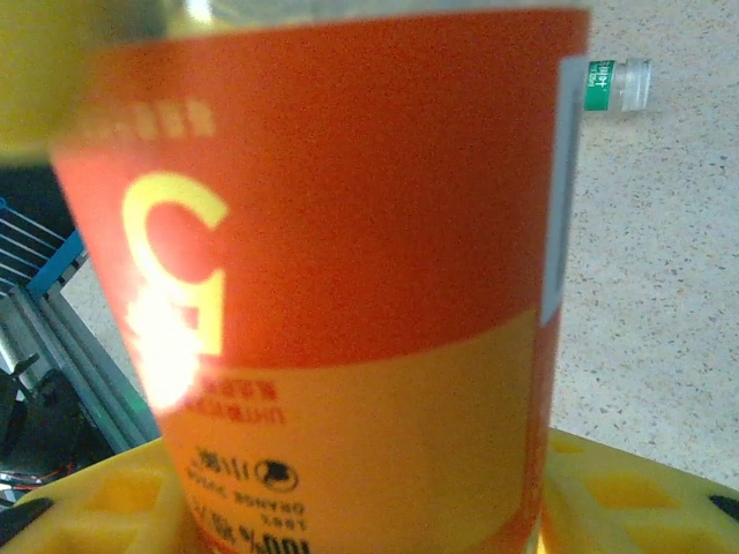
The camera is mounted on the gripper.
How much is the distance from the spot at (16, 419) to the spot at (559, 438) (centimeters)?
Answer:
around 48.8 cm
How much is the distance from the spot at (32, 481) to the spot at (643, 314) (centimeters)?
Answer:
around 56.3 cm
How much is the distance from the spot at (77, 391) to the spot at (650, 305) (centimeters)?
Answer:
around 56.8 cm
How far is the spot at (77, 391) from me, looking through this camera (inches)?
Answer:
around 19.8 in
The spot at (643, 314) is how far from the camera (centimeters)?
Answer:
around 31.5 cm
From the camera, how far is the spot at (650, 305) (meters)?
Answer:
around 0.316 m
